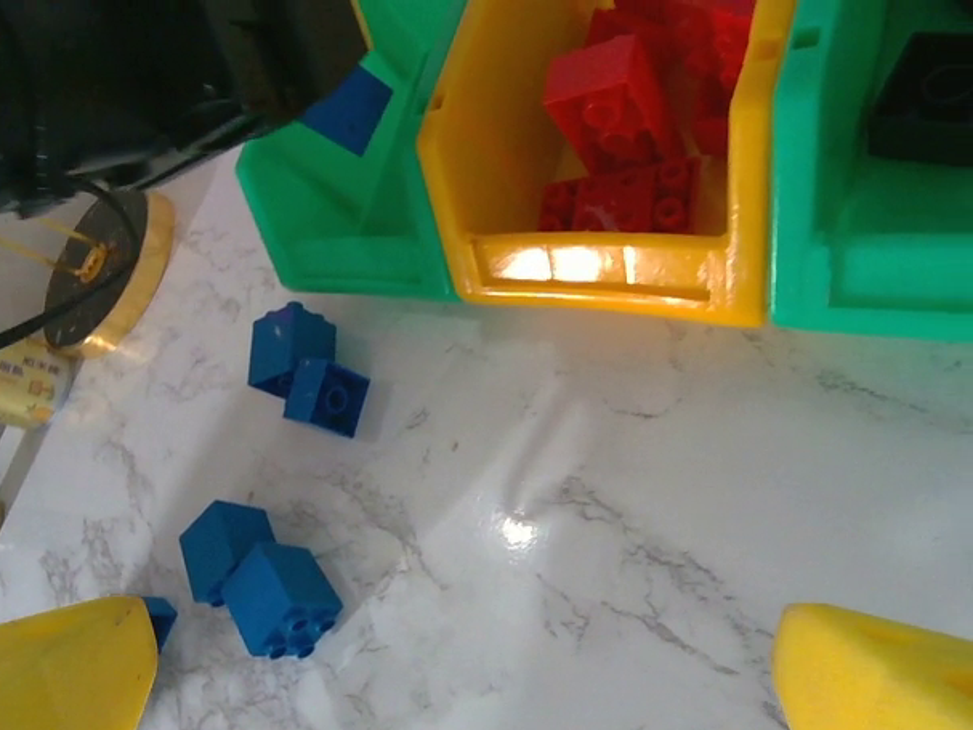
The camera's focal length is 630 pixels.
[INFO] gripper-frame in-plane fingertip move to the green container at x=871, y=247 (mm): right 107 and up 37
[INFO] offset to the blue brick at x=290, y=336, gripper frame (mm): left 88, down 36 and forward 230
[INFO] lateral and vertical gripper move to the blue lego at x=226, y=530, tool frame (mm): left 115 and down 116
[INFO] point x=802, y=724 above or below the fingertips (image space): below
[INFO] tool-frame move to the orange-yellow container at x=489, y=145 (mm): right 9, up 56 and forward 198
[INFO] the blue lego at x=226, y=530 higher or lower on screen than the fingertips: higher
